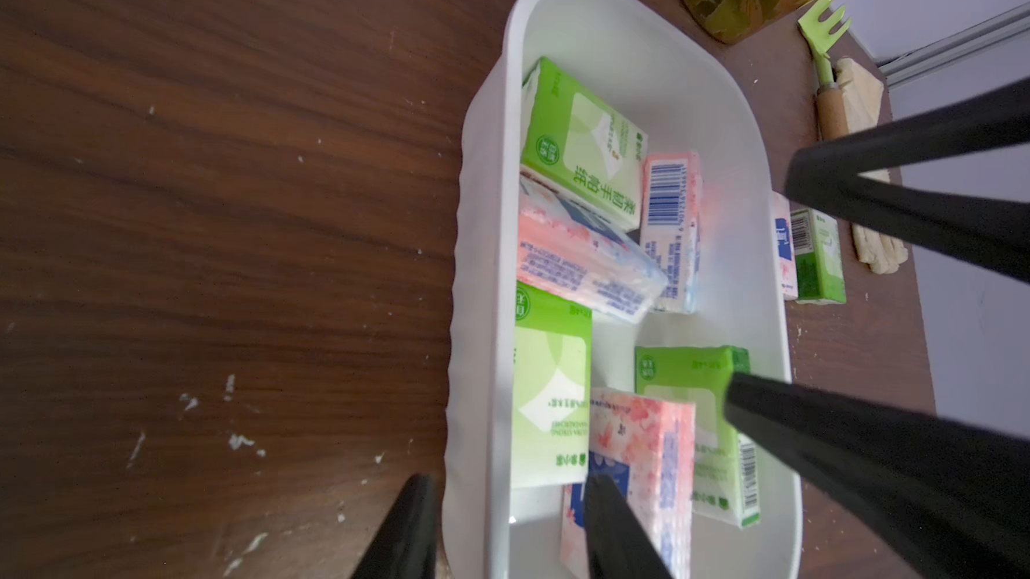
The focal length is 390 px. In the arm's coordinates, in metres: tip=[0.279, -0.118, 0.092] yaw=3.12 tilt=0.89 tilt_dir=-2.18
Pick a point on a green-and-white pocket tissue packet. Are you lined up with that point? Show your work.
Green-and-white pocket tissue packet: at (552, 342)
Going straight down, the gripper lands at: (495, 470)
Gap right in the image: about 0.044 m
Gap up in the image: about 0.033 m
Image right, in the arm's axes = (cos(yaw), sin(yaw)) = (cos(3.12), sin(3.12)) = (-1.000, 0.022)
Image up, in the arm's axes = (-sin(yaw), cos(yaw)) = (-0.022, -1.000)
Move = gap right * image right + gap up * image up = 0.044 * (-1.000, 0.022) + 0.033 * (-0.022, -1.000) = (-0.045, -0.032) m
New position = tip + move = (0.279, -0.118) + (-0.045, -0.032) = (0.234, -0.150) m
Distance to move = sqrt((-0.045)^2 + (-0.032)^2) = 0.055 m
Lined up (within 0.02 m)? 0.055 >= 0.02, so no
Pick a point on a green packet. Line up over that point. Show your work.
Green packet: at (684, 374)
Going straight down, the gripper lands at: (495, 470)
Gap right in the image: about 0.126 m
Gap up in the image: about 0.021 m
Image right, in the arm's axes = (cos(yaw), sin(yaw)) = (cos(3.12), sin(3.12)) = (-1.000, 0.022)
Image up, in the arm's axes = (-sin(yaw), cos(yaw)) = (-0.022, -1.000)
Move = gap right * image right + gap up * image up = 0.126 * (-1.000, 0.022) + 0.021 * (-0.022, -1.000) = (-0.126, -0.018) m
New position = tip + move = (0.279, -0.118) + (-0.126, -0.018) = (0.153, -0.136) m
Distance to move = sqrt((-0.126)^2 + (-0.018)^2) = 0.127 m
Lined up to begin with (within 0.02 m)? 0.127 >= 0.02, so no
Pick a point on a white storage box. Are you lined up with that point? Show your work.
White storage box: at (576, 20)
Going straight down, the gripper lands at: (495, 470)
Gap right in the image: about 0.041 m
Gap up in the image: about 0.160 m
Image right, in the arm's axes = (cos(yaw), sin(yaw)) = (cos(3.12), sin(3.12)) = (-1.000, 0.022)
Image up, in the arm's axes = (-sin(yaw), cos(yaw)) = (-0.022, -1.000)
Move = gap right * image right + gap up * image up = 0.041 * (-1.000, 0.022) + 0.160 * (-0.022, -1.000) = (-0.045, -0.159) m
New position = tip + move = (0.279, -0.118) + (-0.045, -0.159) = (0.234, -0.277) m
Distance to move = sqrt((-0.045)^2 + (-0.159)^2) = 0.165 m
Lined up (within 0.02 m)? 0.165 >= 0.02, so no
